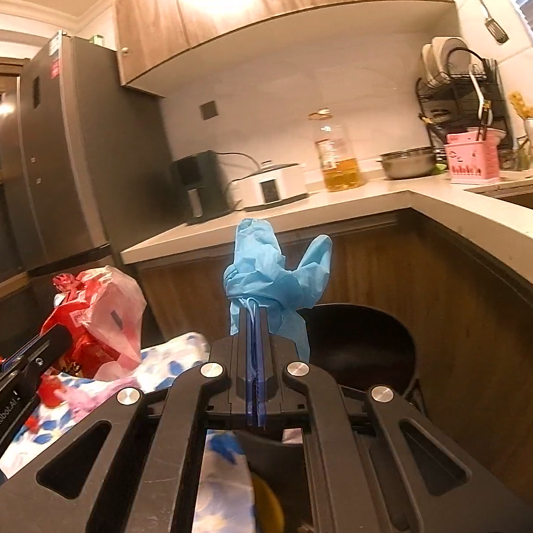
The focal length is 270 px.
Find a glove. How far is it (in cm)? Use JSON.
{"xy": [266, 272], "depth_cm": 13.3}
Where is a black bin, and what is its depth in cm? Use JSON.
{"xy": [362, 341], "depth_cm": 33.1}
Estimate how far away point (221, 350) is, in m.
0.095
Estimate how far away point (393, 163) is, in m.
0.925
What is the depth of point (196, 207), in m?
1.107
